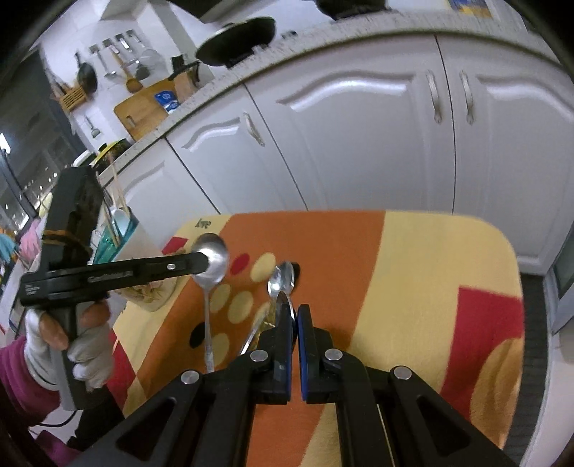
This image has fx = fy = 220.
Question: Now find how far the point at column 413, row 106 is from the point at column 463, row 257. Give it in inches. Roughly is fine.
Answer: 13 inches

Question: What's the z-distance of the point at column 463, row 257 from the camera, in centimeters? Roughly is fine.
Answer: 16 centimeters

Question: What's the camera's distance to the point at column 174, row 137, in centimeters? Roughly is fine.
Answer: 66 centimeters

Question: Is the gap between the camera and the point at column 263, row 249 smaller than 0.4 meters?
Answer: yes

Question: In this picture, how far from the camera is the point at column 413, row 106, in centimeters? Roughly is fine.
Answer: 31 centimeters

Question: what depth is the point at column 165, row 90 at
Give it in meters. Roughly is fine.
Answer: 0.79 meters

